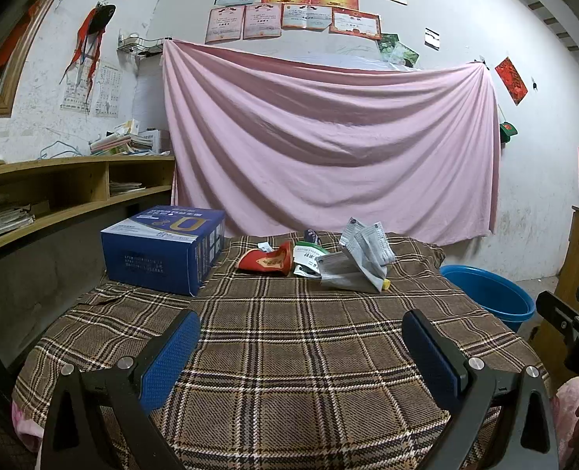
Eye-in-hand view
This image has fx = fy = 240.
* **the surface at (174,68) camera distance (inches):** 33.8
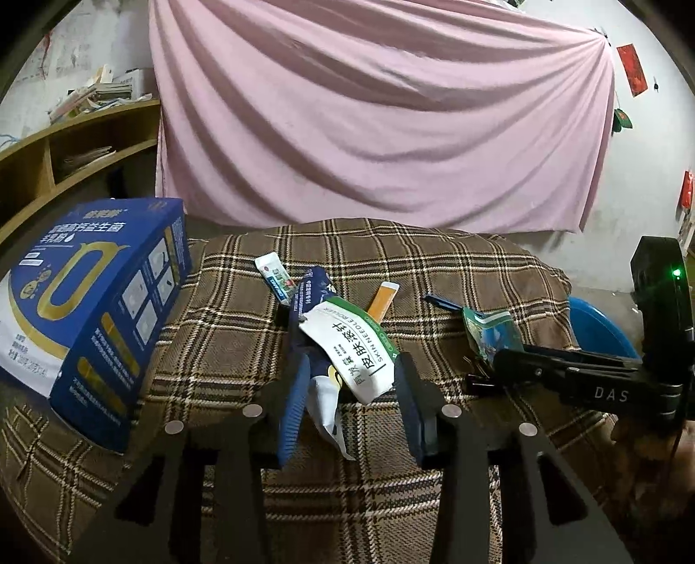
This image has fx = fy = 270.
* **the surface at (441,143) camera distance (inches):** 29.6
